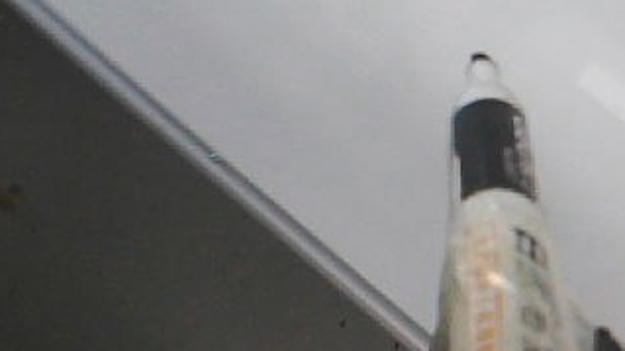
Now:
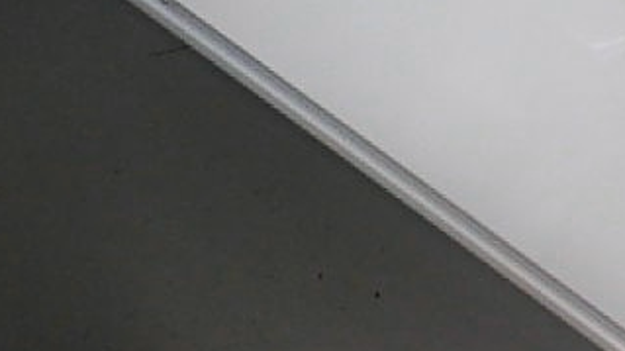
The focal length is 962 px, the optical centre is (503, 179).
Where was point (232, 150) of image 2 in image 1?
hidden
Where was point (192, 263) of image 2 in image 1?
[221, 307]
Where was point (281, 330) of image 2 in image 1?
out of view
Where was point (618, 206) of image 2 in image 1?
out of view
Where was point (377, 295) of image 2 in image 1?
[398, 348]
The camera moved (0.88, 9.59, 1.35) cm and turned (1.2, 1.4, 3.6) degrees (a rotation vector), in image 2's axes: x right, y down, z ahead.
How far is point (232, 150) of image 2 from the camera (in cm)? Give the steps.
In image 1: hidden, so can't triangulate
Estimated depth: about 113.4 cm
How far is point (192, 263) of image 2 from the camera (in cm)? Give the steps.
In image 1: (221, 307)
Lens distortion: small
With the camera's turn undone = (221, 307) rotated by (-1.2, -1.4, -3.6) degrees = (204, 347)
Parallax in y = 347 - 263 = 84 px
Pixels from centre = 347 - 179 = 168 px
Depth = (focal length * move down - pixels from centre * move ahead) / parallax = (962 * 9.59 - 168 * 1.35) / 84 = (9225.58 - 226.8) / 84 = 8998.78 / 84 = 107.1 cm
